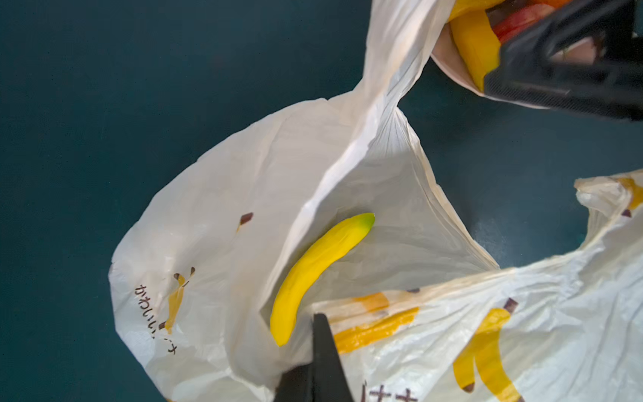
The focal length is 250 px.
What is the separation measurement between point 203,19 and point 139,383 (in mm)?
405

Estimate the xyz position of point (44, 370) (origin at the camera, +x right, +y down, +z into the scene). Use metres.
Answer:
(-0.322, 0.185, 0.287)

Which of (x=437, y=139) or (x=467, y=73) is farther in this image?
(x=437, y=139)

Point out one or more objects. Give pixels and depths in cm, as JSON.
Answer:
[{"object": "yellow toy banana", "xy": [318, 272], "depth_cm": 26.6}]

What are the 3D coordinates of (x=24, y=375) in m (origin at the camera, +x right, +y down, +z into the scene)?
(-0.345, 0.189, 0.286)

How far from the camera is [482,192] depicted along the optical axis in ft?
0.996

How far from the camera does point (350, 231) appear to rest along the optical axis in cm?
28.0

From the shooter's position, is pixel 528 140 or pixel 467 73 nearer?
pixel 467 73

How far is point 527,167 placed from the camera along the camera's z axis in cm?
30.5

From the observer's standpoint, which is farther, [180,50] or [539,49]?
[180,50]

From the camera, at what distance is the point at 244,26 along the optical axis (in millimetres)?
289

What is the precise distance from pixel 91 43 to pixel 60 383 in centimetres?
37.5

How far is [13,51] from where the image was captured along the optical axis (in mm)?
280

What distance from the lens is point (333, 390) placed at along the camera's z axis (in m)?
0.064

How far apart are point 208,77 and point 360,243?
10.11 inches

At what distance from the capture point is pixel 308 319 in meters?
0.090

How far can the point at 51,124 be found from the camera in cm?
28.3

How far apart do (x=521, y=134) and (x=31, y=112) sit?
0.580 m
